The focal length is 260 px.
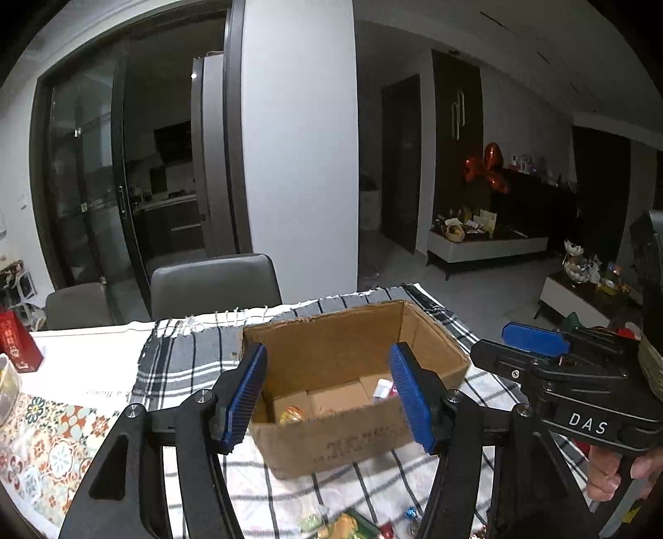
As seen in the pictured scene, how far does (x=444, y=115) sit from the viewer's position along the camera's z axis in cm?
190.0

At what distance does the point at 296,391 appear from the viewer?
37.5 cm

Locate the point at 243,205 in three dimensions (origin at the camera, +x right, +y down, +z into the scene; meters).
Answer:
(-0.436, -0.395, 1.220)

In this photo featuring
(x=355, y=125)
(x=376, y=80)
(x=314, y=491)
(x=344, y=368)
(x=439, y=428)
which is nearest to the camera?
(x=439, y=428)

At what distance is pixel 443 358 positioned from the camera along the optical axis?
28.2 cm

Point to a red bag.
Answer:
(15, 339)

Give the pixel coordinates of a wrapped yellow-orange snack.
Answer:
(289,414)

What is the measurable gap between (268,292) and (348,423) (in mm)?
494

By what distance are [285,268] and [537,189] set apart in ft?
10.88

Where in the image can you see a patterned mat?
(42, 435)

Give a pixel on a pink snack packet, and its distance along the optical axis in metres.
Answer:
[383,387], 0.362 metres

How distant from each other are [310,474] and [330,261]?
128.7 centimetres

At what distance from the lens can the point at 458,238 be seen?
81.54 inches

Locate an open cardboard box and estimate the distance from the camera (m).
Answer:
[352, 331], 0.352 m

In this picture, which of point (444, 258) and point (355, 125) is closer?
point (355, 125)

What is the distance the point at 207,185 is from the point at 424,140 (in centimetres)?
214.4

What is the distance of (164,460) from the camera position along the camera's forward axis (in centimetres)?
24.7

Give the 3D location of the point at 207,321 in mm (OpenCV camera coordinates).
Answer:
(-293, 97, 567)

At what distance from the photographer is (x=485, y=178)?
210.6cm

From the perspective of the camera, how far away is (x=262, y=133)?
1075 mm

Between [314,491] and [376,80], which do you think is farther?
[376,80]

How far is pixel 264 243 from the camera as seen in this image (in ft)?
4.41
